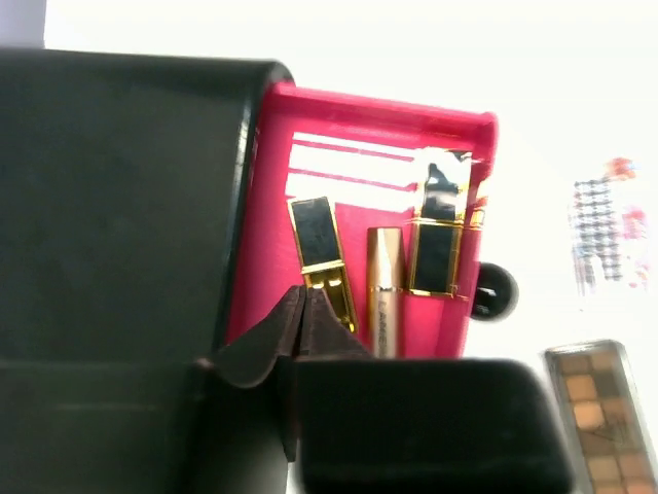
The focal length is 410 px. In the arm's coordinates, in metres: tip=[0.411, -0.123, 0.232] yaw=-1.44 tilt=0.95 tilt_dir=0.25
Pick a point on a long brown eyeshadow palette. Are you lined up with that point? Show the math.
Long brown eyeshadow palette: pixel (590, 375)
Spot straight below the gripper: (330, 290)
Gap right in the picture ≈ 0.181 m
Gap up in the picture ≈ -0.068 m
Picture right, in the arm's axes = (cos(yaw), sin(yaw)) = (cos(-1.44), sin(-1.44)) = (0.130, -0.991)
Picture up, in the arm's axes = (-sin(yaw), cos(yaw)) = (0.991, 0.130)
Move = gap right × picture right + gap up × picture up = 0.181 × (0.130, -0.991) + (-0.068) × (0.991, 0.130) = (-0.044, -0.188) m
Target = tip + move = (0.411, -0.123) + (-0.044, -0.188) = (0.367, -0.311) m
Distance to move = √((-0.044)² + (-0.188)²) = 0.193 m
Lined up (within 0.02 m)? 0.193 ≥ 0.02, so no
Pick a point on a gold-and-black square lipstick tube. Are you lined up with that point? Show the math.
Gold-and-black square lipstick tube: pixel (312, 215)
Spot straight below the gripper: (330, 290)
Gap right in the picture ≈ -0.009 m
Gap up in the picture ≈ 0.039 m
Picture right, in the arm's axes = (cos(yaw), sin(yaw)) = (cos(-1.44), sin(-1.44)) = (0.130, -0.991)
Picture up, in the arm's axes = (-sin(yaw), cos(yaw)) = (0.991, 0.130)
Move = gap right × picture right + gap up × picture up = -0.009 × (0.130, -0.991) + 0.039 × (0.991, 0.130) = (0.037, 0.014) m
Target = tip + move = (0.411, -0.123) + (0.037, 0.014) = (0.448, -0.109) m
Distance to move = √(0.037² + 0.014²) = 0.040 m
Lined up (within 0.02 m)? 0.040 ≥ 0.02, so no
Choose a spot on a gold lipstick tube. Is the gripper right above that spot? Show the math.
Gold lipstick tube: pixel (385, 275)
Spot straight below the gripper: (330, 290)
Gap right in the picture ≈ 0.027 m
Gap up in the picture ≈ 0.008 m
Picture right, in the arm's axes = (cos(yaw), sin(yaw)) = (cos(-1.44), sin(-1.44)) = (0.130, -0.991)
Picture up, in the arm's axes = (-sin(yaw), cos(yaw)) = (0.991, 0.130)
Move = gap right × picture right + gap up × picture up = 0.027 × (0.130, -0.991) + 0.008 × (0.991, 0.130) = (0.011, -0.026) m
Target = tip + move = (0.411, -0.123) + (0.011, -0.026) = (0.422, -0.149) m
Distance to move = √(0.011² + (-0.026)²) = 0.028 m
Lined up (within 0.02 m)? 0.028 ≥ 0.02, so no
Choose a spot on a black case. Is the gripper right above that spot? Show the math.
Black case: pixel (126, 149)
Spot straight below the gripper: (330, 290)
Gap right in the picture ≈ -0.093 m
Gap up in the picture ≈ 0.067 m
Picture right, in the arm's axes = (cos(yaw), sin(yaw)) = (cos(-1.44), sin(-1.44)) = (0.130, -0.991)
Picture up, in the arm's axes = (-sin(yaw), cos(yaw)) = (0.991, 0.130)
Move = gap right × picture right + gap up × picture up = -0.093 × (0.130, -0.991) + 0.067 × (0.991, 0.130) = (0.054, 0.101) m
Target = tip + move = (0.411, -0.123) + (0.054, 0.101) = (0.465, -0.022) m
Distance to move = √(0.054² + 0.101²) = 0.115 m
Lined up (within 0.02 m)? 0.115 ≥ 0.02, so no
